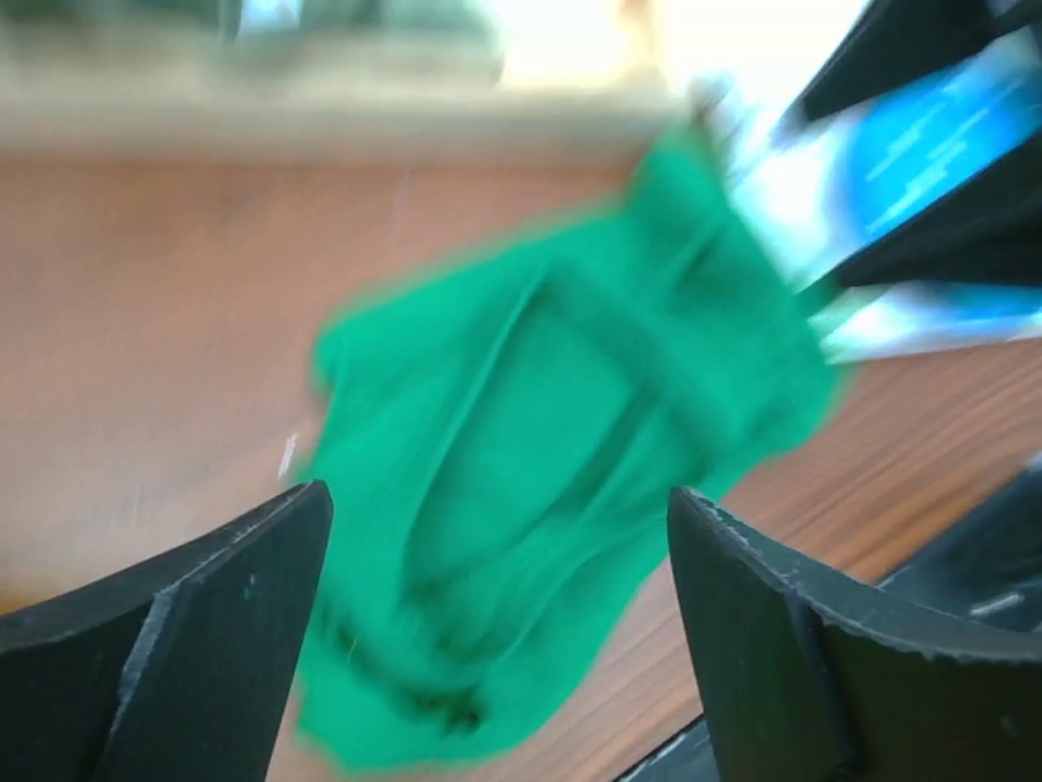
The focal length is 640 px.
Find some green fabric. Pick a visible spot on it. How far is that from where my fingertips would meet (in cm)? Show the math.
Where the fingertips would meet: pixel (496, 501), depth ≈ 14.8 cm
Green fabric: pixel (624, 354), depth ≈ 34.0 cm
Ahead = object depth − fingertip depth = 34.0 − 14.8 = 19.2 cm
Right of the fingertips ≈ 5.8 cm
Down from the fingertips ≈ -4.7 cm
Straight-line distance = √(ahead² + right² + down²) = √(19.2² + 5.8² + (-4.7)²) = 20.6 cm
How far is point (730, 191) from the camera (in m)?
0.421
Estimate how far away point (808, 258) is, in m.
0.435
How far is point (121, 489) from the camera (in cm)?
31.2
